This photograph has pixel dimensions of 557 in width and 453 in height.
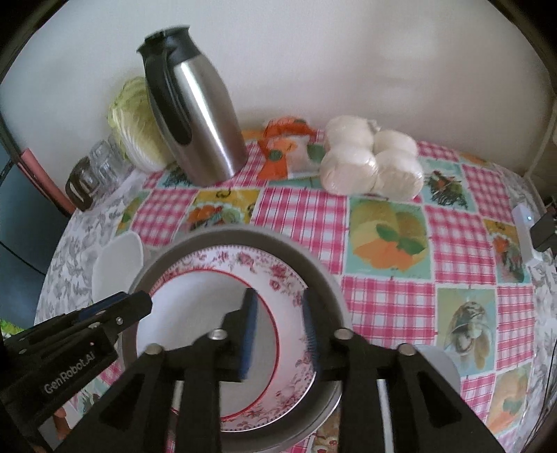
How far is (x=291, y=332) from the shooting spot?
0.184m

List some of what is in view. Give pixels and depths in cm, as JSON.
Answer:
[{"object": "floral plate", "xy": [279, 275], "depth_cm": 20.2}, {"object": "pan", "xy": [324, 278], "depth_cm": 18.4}]

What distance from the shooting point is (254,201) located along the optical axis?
309 millimetres

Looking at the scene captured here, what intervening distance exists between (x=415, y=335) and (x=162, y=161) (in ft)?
1.653

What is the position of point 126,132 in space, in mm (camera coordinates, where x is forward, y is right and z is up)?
(277, -272, 193)

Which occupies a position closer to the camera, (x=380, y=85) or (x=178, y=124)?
(x=178, y=124)

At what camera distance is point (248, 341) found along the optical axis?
81 mm

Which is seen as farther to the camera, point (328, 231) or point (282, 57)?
point (282, 57)

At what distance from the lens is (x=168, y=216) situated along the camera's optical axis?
32.6 cm

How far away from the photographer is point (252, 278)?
21.7cm

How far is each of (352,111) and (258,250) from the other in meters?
0.355

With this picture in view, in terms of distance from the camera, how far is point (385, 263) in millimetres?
232

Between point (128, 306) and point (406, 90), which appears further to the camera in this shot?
point (406, 90)

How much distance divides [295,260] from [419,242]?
0.173 metres

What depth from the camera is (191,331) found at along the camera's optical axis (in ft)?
0.626

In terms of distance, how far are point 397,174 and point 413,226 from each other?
74 mm

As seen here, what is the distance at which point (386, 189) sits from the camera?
0.257m

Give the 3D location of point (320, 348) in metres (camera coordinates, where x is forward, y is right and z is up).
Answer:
(0.074, 0.017, -0.042)
